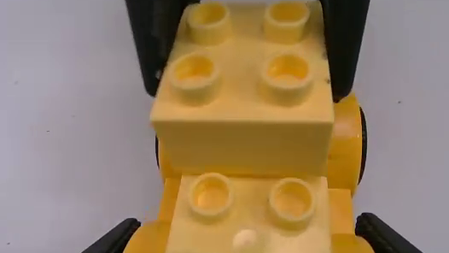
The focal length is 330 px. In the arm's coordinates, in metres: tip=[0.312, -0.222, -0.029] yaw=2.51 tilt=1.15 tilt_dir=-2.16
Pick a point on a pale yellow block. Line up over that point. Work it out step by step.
Pale yellow block: at (244, 148)
Going straight down, the gripper lands at: (248, 234)
Gap right in the image: about 0.003 m
Gap up in the image: about 0.005 m
Image right, in the arm's axes = (cos(yaw), sin(yaw)) = (cos(2.51), sin(2.51)) = (-0.807, 0.590)
Image up, in the arm's axes = (-sin(yaw), cos(yaw)) = (-0.590, -0.807)
Move = gap right * image right + gap up * image up = 0.003 * (-0.807, 0.590) + 0.005 * (-0.590, -0.807) = (-0.005, -0.002) m
New position = tip + move = (0.312, -0.222) + (-0.005, -0.002) = (0.307, -0.224) m
Distance to move = sqrt((-0.005)^2 + (-0.002)^2) = 0.005 m
Lined up already (within 0.02 m)? 0.005 < 0.02, so yes
